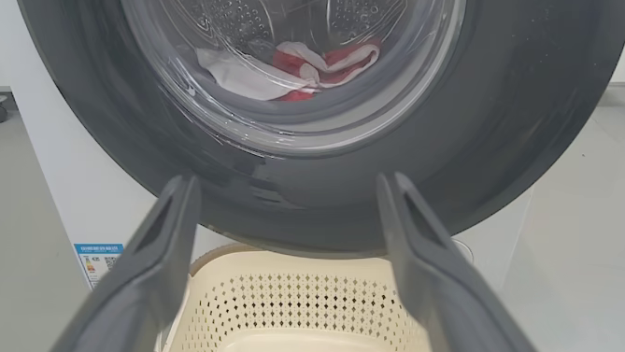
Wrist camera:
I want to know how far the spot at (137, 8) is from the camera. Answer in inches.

Around 16.7 in

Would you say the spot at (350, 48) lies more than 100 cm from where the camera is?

Nope

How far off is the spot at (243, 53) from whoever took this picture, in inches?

Around 20.4 in

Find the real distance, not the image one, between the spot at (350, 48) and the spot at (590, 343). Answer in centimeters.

Around 49.7 cm

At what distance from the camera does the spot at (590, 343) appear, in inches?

Around 24.8 in

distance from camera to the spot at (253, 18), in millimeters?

Around 511 mm

